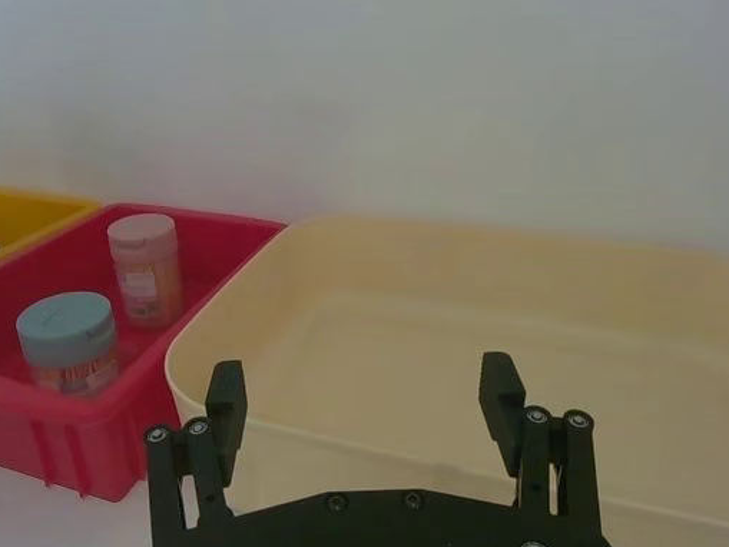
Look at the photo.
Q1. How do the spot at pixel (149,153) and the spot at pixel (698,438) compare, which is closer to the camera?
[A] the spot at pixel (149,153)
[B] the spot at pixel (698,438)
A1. B

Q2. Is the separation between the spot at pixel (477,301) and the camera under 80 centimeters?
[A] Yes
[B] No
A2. A

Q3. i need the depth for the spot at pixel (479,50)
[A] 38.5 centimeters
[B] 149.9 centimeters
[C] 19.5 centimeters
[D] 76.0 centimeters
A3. A

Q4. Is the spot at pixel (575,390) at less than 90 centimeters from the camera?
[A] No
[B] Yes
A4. B

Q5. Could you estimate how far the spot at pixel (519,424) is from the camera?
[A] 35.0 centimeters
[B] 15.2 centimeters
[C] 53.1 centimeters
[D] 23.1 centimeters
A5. B

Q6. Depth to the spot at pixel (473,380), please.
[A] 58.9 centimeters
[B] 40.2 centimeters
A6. B

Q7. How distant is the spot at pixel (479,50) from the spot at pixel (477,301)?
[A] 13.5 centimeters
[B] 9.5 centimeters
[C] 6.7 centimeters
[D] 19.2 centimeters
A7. D

